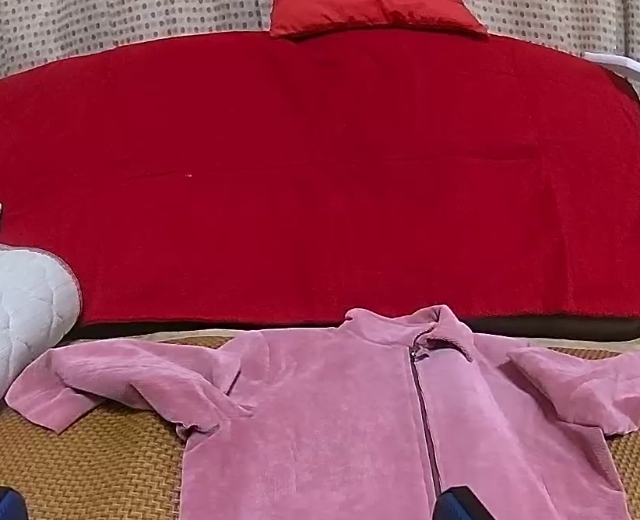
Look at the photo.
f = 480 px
Which sits in front relative to the camera, the sleeve at (105, 382) or the woven mat at (89, 503)?
=> the woven mat
Along the viewing direction, how far away is the pink jacket at (307, 487)?
=> 39.4 cm
is the spot at pixel (378, 416) nearer to camera compared to the spot at pixel (385, 98)
=> yes
Seen from the camera, which is farther off, the spot at pixel (470, 211) or the spot at pixel (204, 17)?
=> the spot at pixel (204, 17)
How far away from the viewer does the spot at pixel (9, 462) sit?
=> 40.1 cm
please estimate depth for the spot at pixel (504, 72)
=> 85.2 cm
How far is the spot at pixel (624, 226) from me, looking through this camera?
=> 79.2 cm
